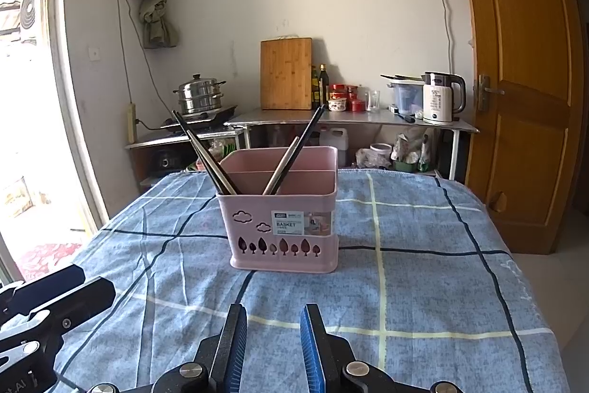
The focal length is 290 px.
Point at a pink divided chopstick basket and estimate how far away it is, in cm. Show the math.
Pixel: (287, 231)
Endpoints: (221, 210), (334, 209)
Span in the image = sqrt((334 - 221)^2 + (210 - 209)^2) = 113 px
True span ≈ 13.9 cm
Distance from the camera = focal length * true span / span in the image = 290 * 13.9 / 113 = 35.7 cm
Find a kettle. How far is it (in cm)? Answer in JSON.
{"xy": [438, 84], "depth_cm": 99.2}
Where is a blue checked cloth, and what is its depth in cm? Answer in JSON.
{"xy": [457, 315], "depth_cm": 27.8}
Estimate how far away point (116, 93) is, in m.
1.337
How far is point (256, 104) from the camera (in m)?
1.694
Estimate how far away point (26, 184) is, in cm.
295.5
